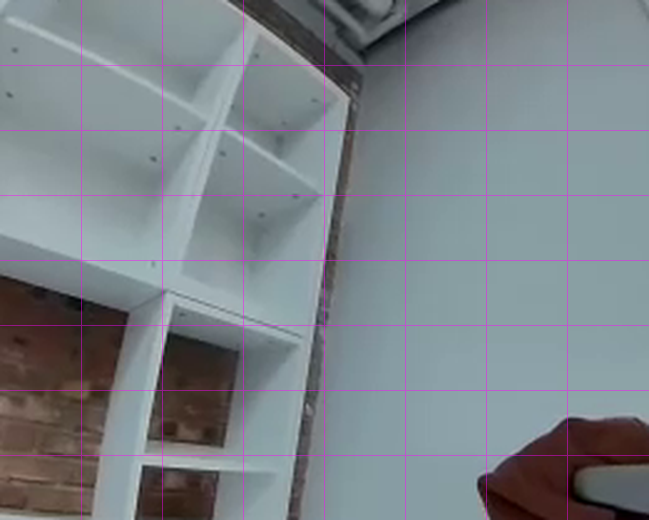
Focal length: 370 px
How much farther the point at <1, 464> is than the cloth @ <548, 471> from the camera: 11.7 inches.
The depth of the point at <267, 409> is 27.7 inches.
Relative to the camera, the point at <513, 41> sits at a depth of 44.9 inches.
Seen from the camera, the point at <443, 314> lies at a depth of 36.0 inches.
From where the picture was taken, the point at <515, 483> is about 9.1 inches away.
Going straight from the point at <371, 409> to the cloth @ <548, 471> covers 30.0 inches.
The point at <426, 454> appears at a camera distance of 30.6 inches.
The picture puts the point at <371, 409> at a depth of 37.0 inches.
